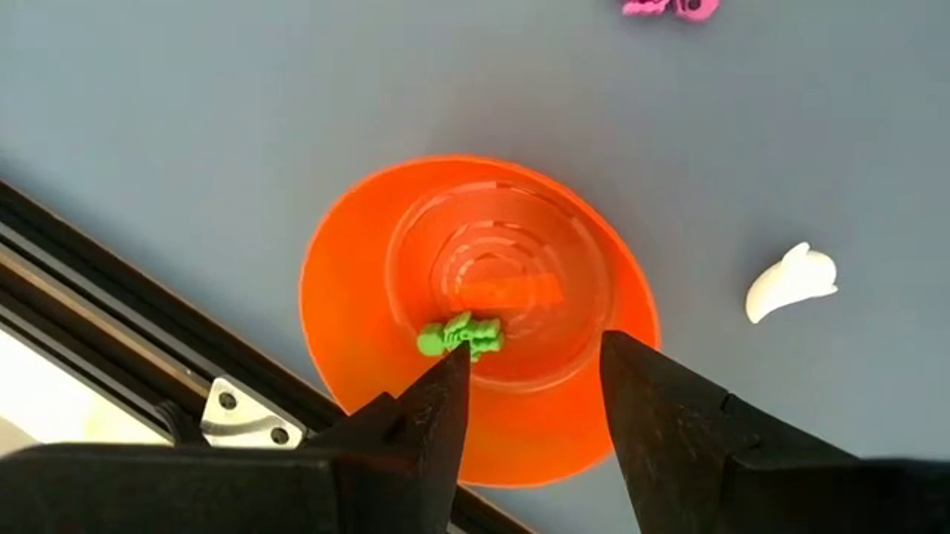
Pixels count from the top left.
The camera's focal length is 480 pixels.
**After going 0.2 metres forward, am I still short of the orange bowl seen at (460, 235)?**
No

**what's the in-plane offset to the orange bowl seen at (460, 235) from the tool tip's line
A rough figure will do.**
0.02 metres to the left and 0.01 metres up to line up with the orange bowl seen at (460, 235).

